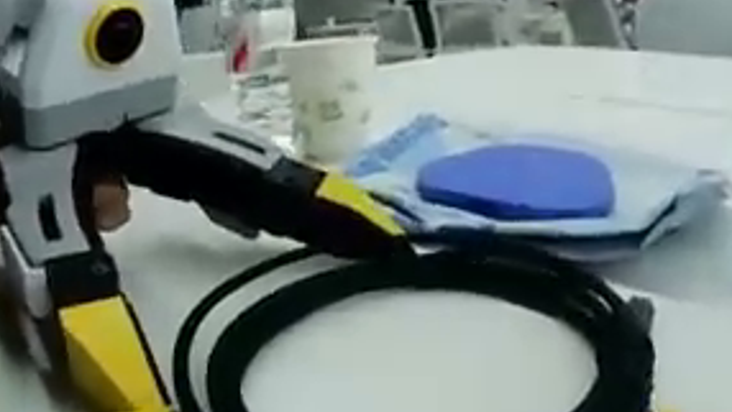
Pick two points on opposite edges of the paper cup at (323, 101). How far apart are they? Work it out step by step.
True size ≈ 5.4 cm
Endpoints: (291, 105), (370, 97)
Size in the image = sqrt((370 - 291)^2 + (105 - 97)^2) = 79 px
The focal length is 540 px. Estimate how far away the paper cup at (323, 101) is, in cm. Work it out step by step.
Distance = focal length * true size / size in the image = 540 * 5.4 / 79 = 36.9 cm
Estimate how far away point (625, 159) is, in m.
0.27
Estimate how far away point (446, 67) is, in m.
0.86
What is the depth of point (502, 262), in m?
0.19
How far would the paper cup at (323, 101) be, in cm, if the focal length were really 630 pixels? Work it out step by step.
Distance = focal length * true size / size in the image = 630 * 5.4 / 79 = 43.1 cm
